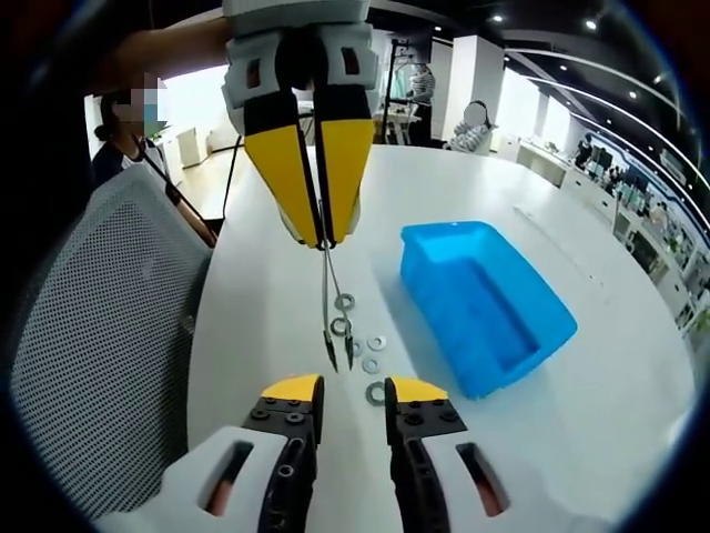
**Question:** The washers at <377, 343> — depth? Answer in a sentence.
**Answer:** The washers at <377, 343> sit about 0.188 metres away.

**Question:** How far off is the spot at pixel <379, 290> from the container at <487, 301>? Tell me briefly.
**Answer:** About 0.119 metres apart.

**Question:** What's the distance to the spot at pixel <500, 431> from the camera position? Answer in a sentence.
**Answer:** That's 0.126 metres.

